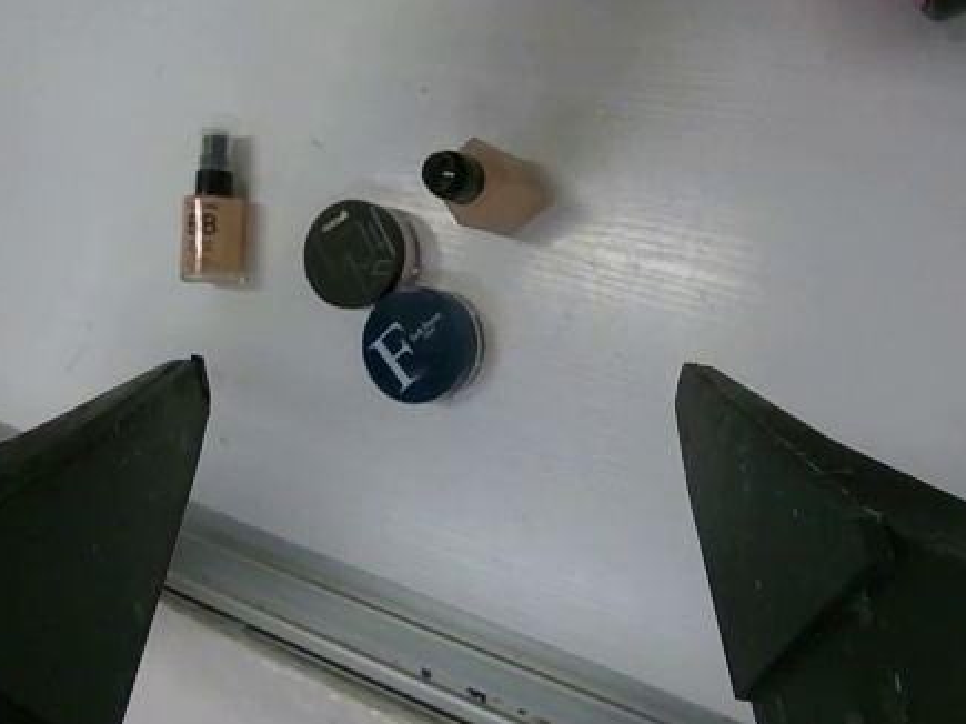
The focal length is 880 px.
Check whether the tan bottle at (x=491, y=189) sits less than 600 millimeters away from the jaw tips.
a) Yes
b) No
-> a
